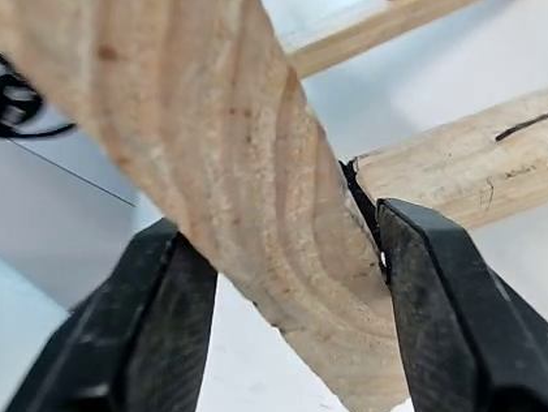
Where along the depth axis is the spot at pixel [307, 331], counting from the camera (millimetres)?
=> Roughly 90 millimetres.
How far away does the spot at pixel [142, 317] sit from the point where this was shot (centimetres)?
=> Roughly 5.8 centimetres.
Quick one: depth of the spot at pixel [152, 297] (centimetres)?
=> Roughly 6.0 centimetres.
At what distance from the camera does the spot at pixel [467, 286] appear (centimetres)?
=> Roughly 6.0 centimetres.
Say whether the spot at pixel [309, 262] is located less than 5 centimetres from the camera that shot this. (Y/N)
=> N.
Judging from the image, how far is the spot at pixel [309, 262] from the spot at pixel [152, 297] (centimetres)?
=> Roughly 3.2 centimetres.
